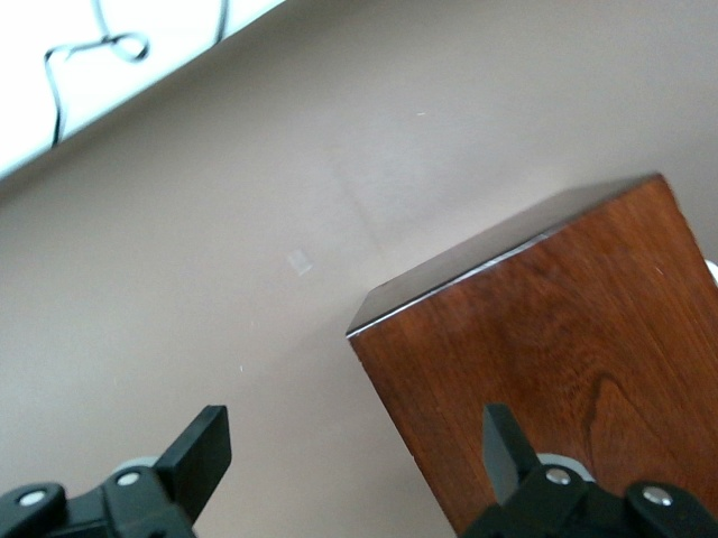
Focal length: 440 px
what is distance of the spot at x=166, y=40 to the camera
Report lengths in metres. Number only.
0.492
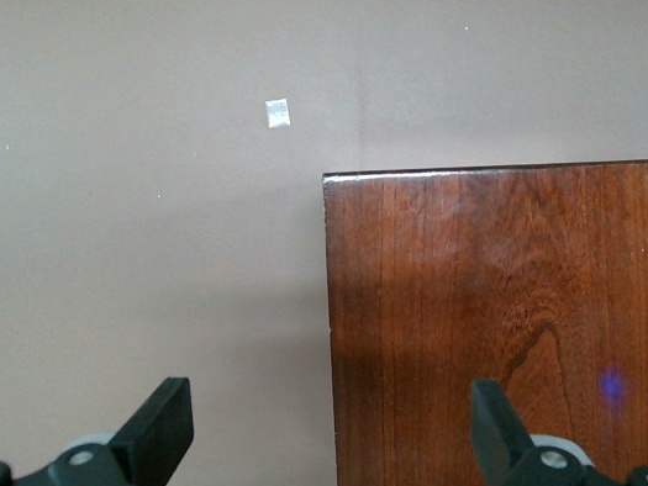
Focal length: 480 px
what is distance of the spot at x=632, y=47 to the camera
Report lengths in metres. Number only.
0.508
